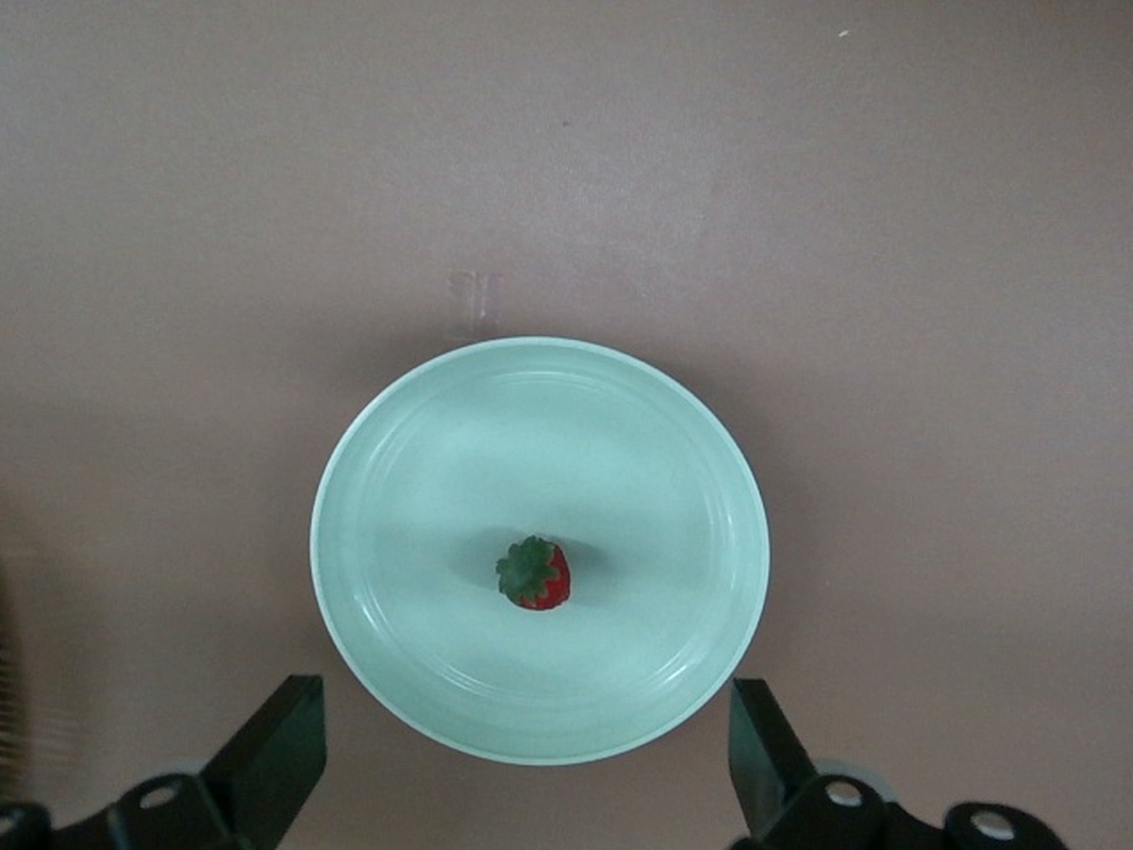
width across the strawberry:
1.2 inches
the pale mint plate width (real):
7.7 inches
